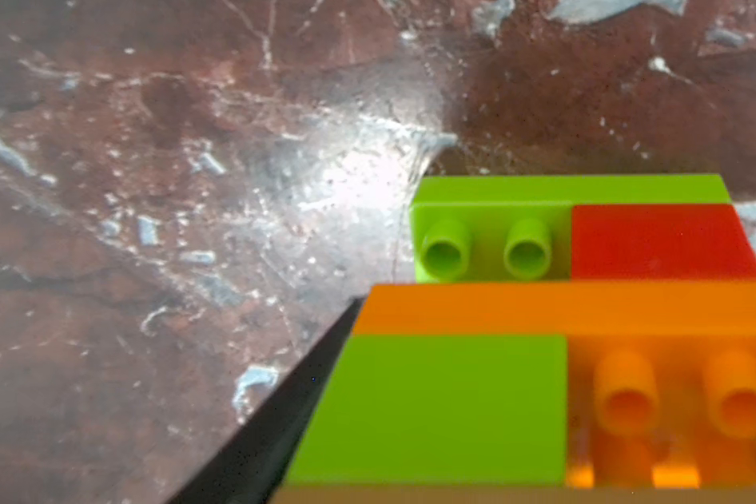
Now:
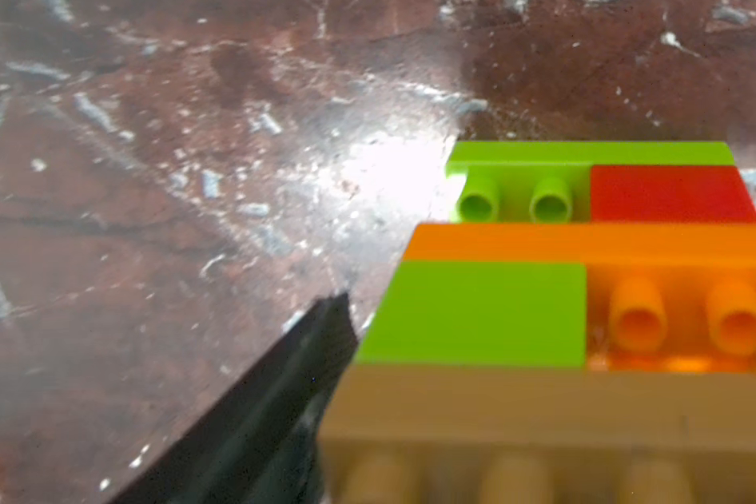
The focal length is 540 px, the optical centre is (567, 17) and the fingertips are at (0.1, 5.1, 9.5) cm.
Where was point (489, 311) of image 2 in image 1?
[453, 412]
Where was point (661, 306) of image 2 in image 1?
[653, 384]
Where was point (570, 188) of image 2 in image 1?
[549, 232]
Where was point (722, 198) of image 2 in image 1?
[719, 245]
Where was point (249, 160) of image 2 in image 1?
[190, 204]
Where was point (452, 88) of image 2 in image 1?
[417, 121]
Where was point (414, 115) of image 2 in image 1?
[375, 151]
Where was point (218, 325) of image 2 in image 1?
[163, 382]
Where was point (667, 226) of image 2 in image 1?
[660, 286]
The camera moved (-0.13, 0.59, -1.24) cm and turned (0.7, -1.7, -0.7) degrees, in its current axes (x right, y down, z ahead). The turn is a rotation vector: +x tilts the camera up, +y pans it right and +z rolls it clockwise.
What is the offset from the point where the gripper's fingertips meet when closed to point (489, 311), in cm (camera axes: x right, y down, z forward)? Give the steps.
Same point in image 1: (453, 412)
Lens distortion: small
With the camera's turn undone = (453, 412) rotated by (-0.7, 1.7, 0.7) degrees = (464, 418)
Disparity in y = 418 − 311 = 107 px
Pixels from centre = 418 − 17 = 401 px
Depth = (focal length × move down − pixels from centre × move ahead) / disparity = (540 × 0.59 − 401 × (-1.24)) / 107 = (318.6 − (-497.24)) / 107 = 815.84 / 107 = 7.6 cm
Right of the camera ≈ -1.1 cm
Down from the camera ≈ 3.9 cm
Offset = (right, down, depth) − fingertips = (-1.1, 3.9, 7.6) − (0.1, 5.1, 9.5) = (-1.2, -1.2, -1.9) cm
Between the fingers? no
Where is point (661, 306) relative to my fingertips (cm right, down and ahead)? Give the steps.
Same point in image 1: (653, 384)
Lens distortion: small
With the camera's turn undone = (653, 384) rotated by (-0.7, 1.7, 0.7) degrees = (666, 397)
Disparity in y = 397 − 306 = 91 px
Pixels from centre = 397 − 17 = 380 px
Depth = (focal length × move down − pixels from centre × move ahead) / disparity = (540 × 0.59 − 380 × (-1.24)) / 91 = (318.6 − (-471.2)) / 91 = 789.8 / 91 = 8.7 cm
Right of the camera ≈ 1.5 cm
Down from the camera ≈ 4.3 cm
Offset = (right, down, depth) − fingertips = (1.5, 4.3, 8.7) − (0.1, 5.1, 9.5) = (1.4, -0.8, -0.8) cm
Between the fingers? maybe
